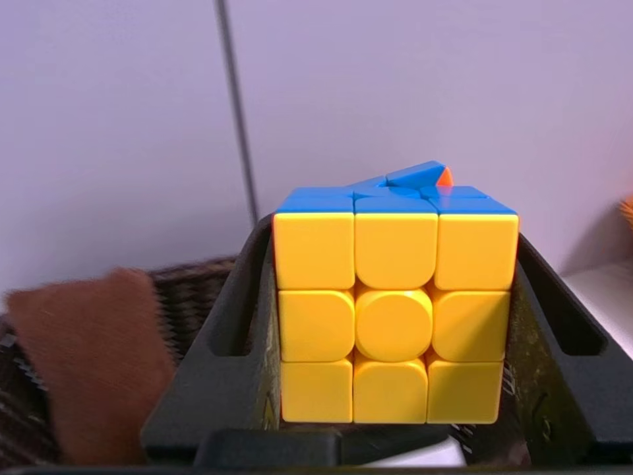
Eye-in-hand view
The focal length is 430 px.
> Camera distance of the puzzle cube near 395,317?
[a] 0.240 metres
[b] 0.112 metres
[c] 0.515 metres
[b]
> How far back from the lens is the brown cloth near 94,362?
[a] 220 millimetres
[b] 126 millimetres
[a]
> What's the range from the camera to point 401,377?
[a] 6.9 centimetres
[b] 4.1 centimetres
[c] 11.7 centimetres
[c]
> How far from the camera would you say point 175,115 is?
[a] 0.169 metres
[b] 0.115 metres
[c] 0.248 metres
[c]
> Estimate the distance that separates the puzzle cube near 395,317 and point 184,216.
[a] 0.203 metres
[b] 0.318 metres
[a]
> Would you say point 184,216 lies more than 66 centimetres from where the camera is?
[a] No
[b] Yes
[a]
